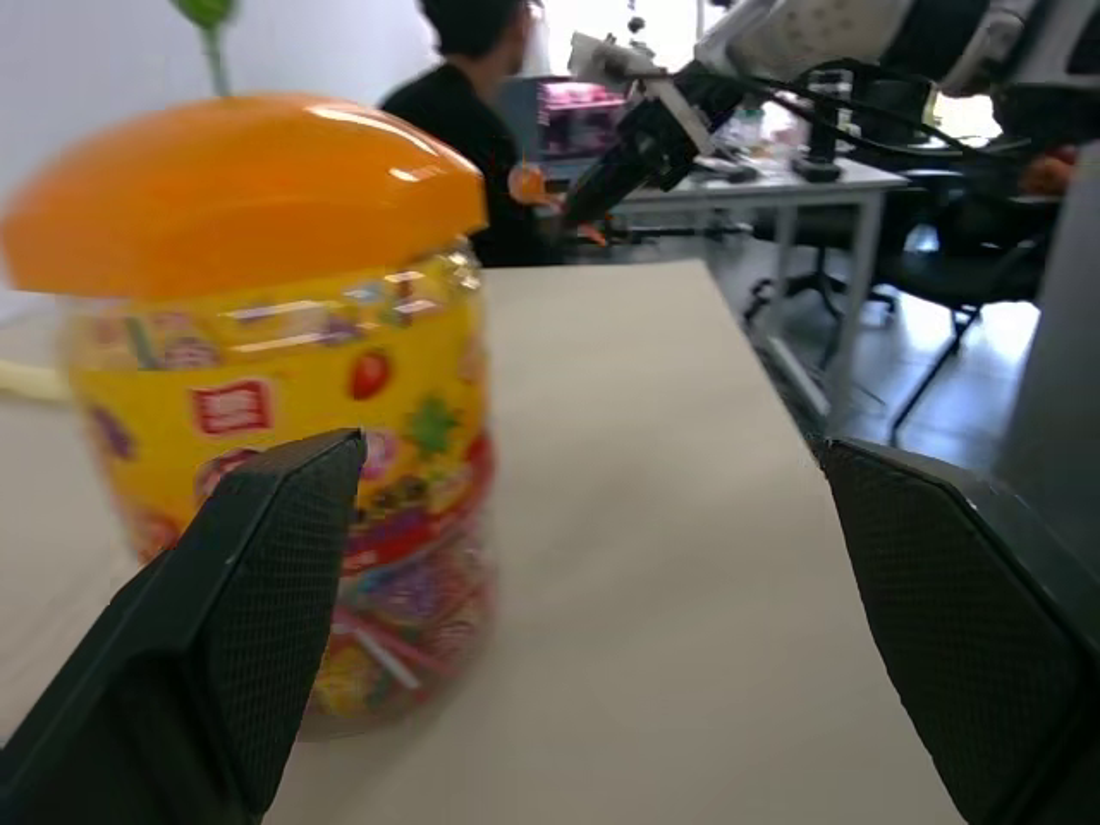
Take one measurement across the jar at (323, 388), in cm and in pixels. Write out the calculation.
Actual span ≈ 11.0 cm
Opposite edges: (110, 485), (486, 315)
Apparent span = √((486 − 110)² + (485 − 315)²) = 413 px
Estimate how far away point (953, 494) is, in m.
0.073
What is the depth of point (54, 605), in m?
0.305
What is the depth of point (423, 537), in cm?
19.7
